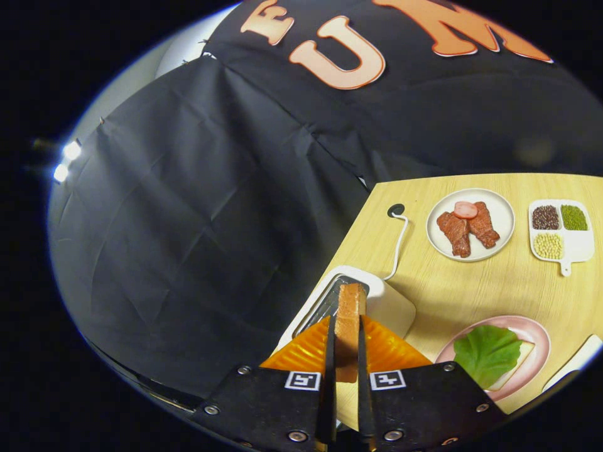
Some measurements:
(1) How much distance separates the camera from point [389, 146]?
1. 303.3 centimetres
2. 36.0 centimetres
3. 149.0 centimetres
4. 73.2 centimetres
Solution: 4. 73.2 centimetres
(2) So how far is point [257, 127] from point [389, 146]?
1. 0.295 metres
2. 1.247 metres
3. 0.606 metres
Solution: 3. 0.606 metres
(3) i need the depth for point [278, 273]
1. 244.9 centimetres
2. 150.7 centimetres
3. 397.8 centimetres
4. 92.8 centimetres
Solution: 4. 92.8 centimetres
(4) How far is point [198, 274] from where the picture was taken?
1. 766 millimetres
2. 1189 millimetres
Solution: 1. 766 millimetres
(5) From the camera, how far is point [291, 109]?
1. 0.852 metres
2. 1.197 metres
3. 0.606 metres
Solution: 1. 0.852 metres
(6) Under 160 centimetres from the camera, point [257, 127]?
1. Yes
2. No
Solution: 1. Yes
